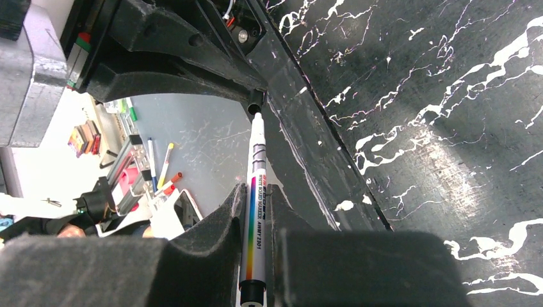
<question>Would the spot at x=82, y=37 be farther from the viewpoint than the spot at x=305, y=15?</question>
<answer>no</answer>
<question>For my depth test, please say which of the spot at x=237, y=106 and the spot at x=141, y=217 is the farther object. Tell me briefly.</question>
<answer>The spot at x=141, y=217 lies farther out.</answer>
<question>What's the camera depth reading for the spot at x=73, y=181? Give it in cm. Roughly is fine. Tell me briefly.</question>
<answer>Roughly 198 centimetres from the viewpoint.</answer>
